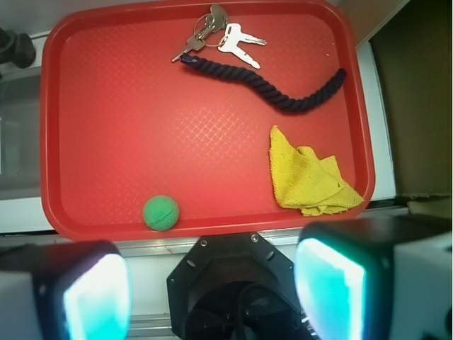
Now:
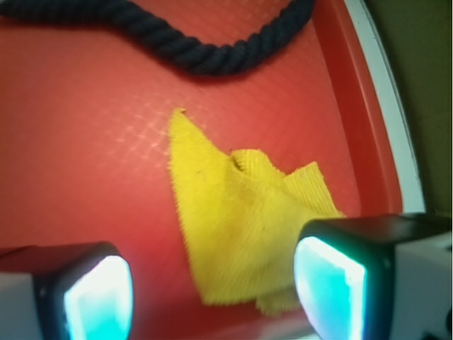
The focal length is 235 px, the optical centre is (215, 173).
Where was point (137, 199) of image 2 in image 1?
[253, 162]
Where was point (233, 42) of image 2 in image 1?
[302, 98]
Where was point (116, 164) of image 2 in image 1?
[246, 147]
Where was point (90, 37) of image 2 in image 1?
[238, 89]
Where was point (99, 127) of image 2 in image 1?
[240, 130]
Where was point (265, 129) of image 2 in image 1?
[312, 138]
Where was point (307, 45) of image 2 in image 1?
[338, 99]
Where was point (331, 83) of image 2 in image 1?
[348, 119]
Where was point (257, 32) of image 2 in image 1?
[314, 93]
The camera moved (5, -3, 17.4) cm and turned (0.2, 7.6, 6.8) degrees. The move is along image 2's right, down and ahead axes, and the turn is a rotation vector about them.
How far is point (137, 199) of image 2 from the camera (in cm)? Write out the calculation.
In image 1: (253, 162)
Lens distortion: small
Without the rotation = (253, 162) rotated by (-0.2, -7.6, -6.8) degrees = (220, 160)
Parallax in x = 220 - 137 = 83 px
Pixels from centre = 220 - 215 = 5 px
Depth = (focal length × move right - pixels from centre × move ahead) / parallax = (235 × 5 - 5 × 17.4) / 83 = (1175 - 87) / 83 = 1088 / 83 = 13.1 cm
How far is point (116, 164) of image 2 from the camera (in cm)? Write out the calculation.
In image 1: (246, 147)
Lens distortion: small
Without the rotation = (246, 147) rotated by (-0.2, -7.6, -6.8) degrees = (212, 146)
Parallax in x = 212 - 116 = 96 px
Pixels from centre = 212 - 215 = -3 px
Depth = (focal length × move right - pixels from centre × move ahead) / parallax = (235 × 5 - (-3) × 17.4) / 96 = (1175 - (-52.2)) / 96 = 1227.2 / 96 = 12.8 cm
